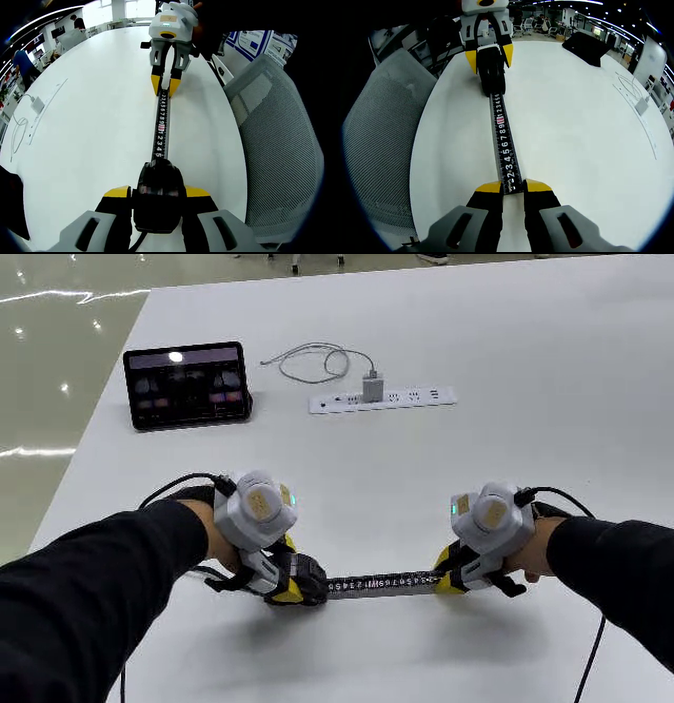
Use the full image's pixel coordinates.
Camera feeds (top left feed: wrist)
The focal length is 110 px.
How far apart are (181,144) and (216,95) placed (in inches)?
7.32

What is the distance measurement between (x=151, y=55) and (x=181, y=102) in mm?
129

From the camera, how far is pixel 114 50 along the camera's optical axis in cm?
41.3

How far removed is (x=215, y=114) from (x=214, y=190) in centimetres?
16.6

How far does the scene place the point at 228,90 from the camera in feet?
0.952

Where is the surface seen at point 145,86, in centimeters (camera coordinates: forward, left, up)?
(26.3, 4.0, 11.8)

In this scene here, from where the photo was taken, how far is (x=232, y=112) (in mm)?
247

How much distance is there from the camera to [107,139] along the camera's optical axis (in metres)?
0.190

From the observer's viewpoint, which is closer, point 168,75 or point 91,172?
point 91,172

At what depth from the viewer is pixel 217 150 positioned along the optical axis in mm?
194

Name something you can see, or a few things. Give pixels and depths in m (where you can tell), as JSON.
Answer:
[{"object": "grey mesh chair", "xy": [278, 147]}, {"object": "black tape measure case", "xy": [158, 193], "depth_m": 0.081}, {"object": "black blade", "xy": [161, 123], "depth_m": 0.207}]

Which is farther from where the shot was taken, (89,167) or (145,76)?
(145,76)

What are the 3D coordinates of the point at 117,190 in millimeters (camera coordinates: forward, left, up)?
(85, 40, -52)

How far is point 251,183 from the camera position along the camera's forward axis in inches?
6.75

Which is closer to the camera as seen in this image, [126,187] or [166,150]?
[126,187]

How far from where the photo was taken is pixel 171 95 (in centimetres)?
23.7

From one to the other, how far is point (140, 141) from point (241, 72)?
0.343 metres

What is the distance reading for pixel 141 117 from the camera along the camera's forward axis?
0.216 m
